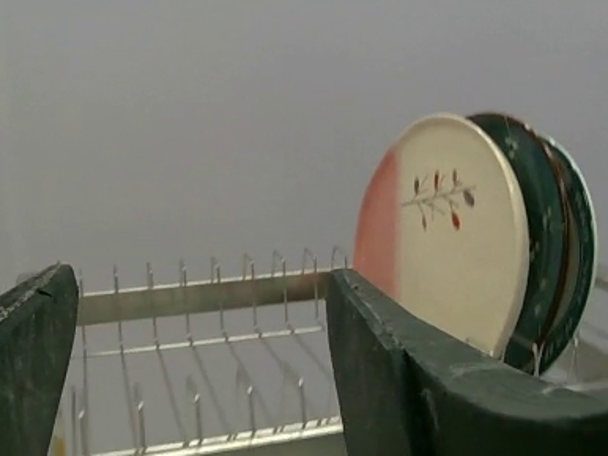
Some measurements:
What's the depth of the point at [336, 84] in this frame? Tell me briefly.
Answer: It's 0.704 m away.
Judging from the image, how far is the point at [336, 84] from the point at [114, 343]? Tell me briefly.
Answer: Somewhere around 0.385 m.
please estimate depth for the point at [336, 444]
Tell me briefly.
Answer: Estimated at 0.336 m.
